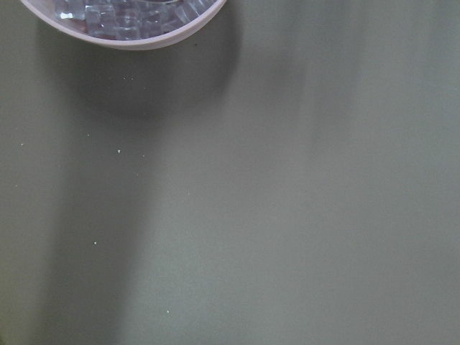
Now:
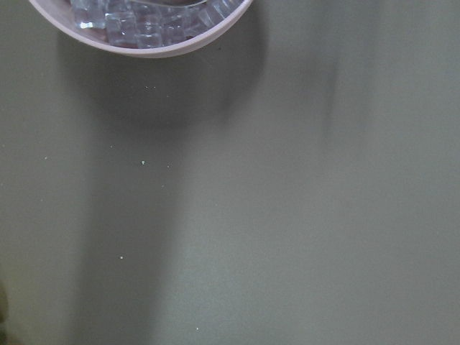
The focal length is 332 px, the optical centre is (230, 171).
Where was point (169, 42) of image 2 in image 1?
[147, 36]
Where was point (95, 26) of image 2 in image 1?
[75, 17]
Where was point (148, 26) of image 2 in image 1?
[127, 19]
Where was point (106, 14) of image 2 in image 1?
[86, 6]
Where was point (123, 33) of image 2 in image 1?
[102, 25]
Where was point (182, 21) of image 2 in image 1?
[159, 17]
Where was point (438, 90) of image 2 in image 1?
[396, 92]
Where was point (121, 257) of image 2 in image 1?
[95, 242]
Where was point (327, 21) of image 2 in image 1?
[297, 24]
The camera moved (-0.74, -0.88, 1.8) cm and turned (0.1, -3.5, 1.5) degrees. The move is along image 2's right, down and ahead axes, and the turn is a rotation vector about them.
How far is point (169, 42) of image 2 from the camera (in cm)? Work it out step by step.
Match in image 1: (147, 36)
Lens distortion: small
Without the rotation = (147, 36) rotated by (-0.1, 3.5, -1.5) degrees = (165, 40)
Disparity in x = 165 - 169 = -4 px, too small to triangulate
Estimated depth ≈ 27.3 cm
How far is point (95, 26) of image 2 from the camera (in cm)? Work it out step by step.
Match in image 1: (75, 17)
Lens distortion: small
Without the rotation = (75, 17) rotated by (-0.1, 3.5, -1.5) degrees = (95, 25)
Disparity in y = 25 - 26 = -1 px, too small to triangulate
Estimated depth ≈ 26.8 cm
